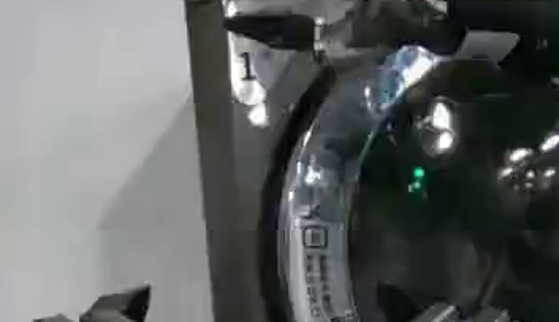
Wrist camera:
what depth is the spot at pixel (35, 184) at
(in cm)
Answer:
131.0cm
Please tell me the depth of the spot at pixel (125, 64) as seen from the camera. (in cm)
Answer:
135.3cm
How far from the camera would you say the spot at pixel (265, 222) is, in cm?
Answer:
58.3cm
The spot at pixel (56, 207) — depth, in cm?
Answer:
130.9cm
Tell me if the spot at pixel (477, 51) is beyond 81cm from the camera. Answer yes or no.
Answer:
no
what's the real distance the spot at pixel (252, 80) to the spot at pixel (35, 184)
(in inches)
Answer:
37.6in
